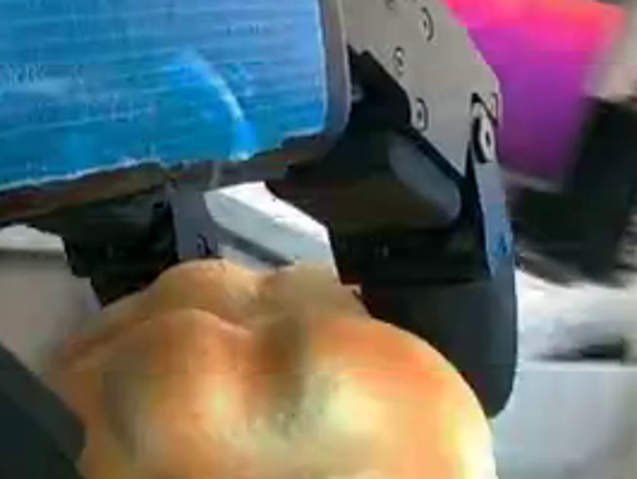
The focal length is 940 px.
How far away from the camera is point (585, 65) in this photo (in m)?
1.52

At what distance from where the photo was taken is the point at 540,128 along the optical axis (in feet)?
5.03

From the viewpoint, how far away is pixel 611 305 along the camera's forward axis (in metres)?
1.77

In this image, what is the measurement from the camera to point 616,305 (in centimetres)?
180.3

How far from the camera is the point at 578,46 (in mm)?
1520

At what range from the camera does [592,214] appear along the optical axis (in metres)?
1.69
